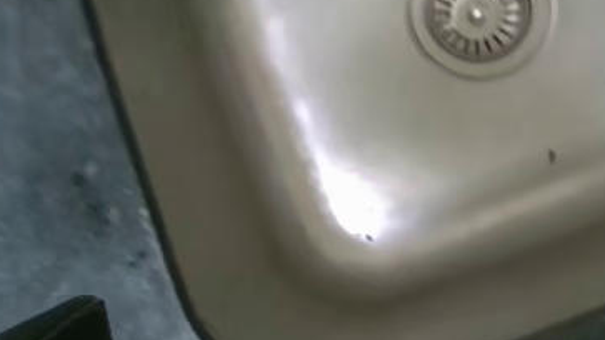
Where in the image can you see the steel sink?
(345, 242)

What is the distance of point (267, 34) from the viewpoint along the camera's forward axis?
24.8 cm

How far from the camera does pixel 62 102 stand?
0.825 ft

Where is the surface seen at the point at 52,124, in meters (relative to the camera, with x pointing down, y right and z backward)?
(-0.020, -0.108, -0.253)

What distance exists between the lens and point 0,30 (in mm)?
253

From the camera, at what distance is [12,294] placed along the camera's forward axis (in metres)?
0.26

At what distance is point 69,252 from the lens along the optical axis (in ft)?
0.84

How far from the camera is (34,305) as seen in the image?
0.26m

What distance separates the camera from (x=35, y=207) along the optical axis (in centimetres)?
25.7

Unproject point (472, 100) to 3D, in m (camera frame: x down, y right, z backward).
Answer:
(-0.031, 0.077, -0.238)

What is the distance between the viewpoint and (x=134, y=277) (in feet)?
0.82
